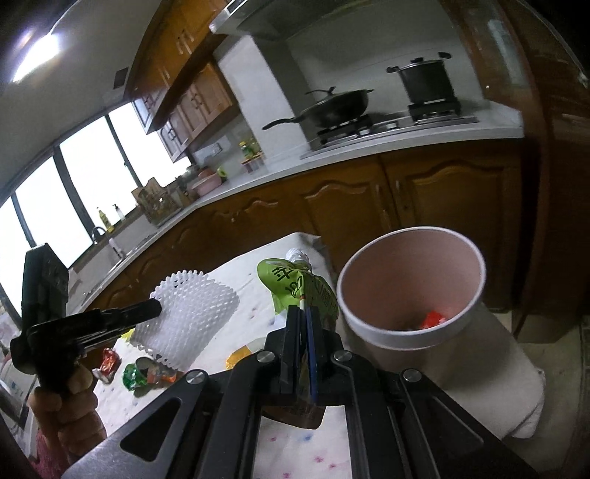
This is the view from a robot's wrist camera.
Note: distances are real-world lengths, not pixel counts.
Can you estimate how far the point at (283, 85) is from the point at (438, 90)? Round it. Approximately 77 cm.
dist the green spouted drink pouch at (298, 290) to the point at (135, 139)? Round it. Approximately 255 cm.
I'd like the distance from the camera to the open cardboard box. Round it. Open cardboard box not visible.
